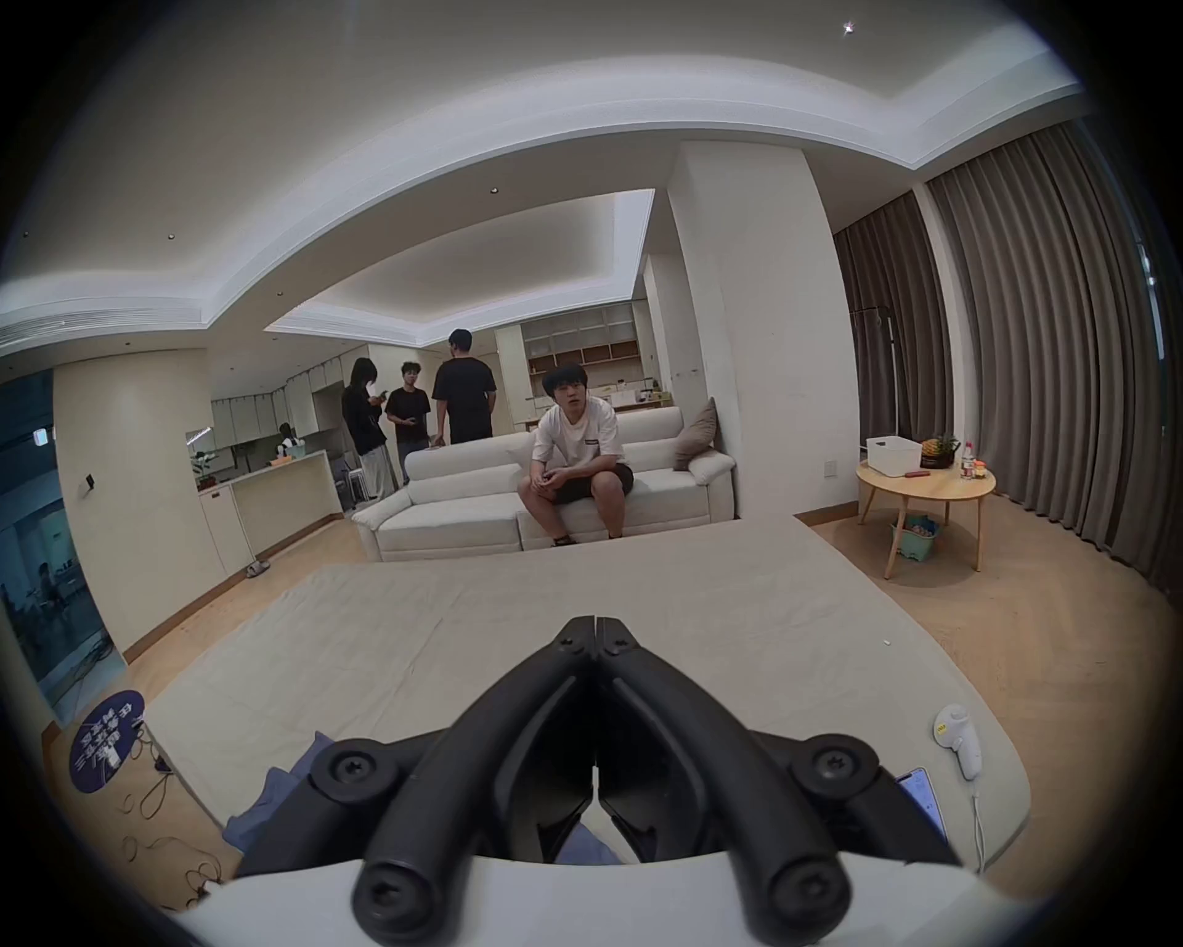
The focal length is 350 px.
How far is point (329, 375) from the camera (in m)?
4.541
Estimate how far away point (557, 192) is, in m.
1.857
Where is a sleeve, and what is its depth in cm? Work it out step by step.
Pixel: (610, 432)
Endpoints: (604, 402), (612, 454)
Apparent span = sqrt((612 - 604)**2 + (454 - 402)**2) = 53 px
Physical span ~ 28.3 cm
Depth = focal length * physical span / apparent span = 350 * 28.3 / 53 = 186.9 cm
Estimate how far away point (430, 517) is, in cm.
231.4
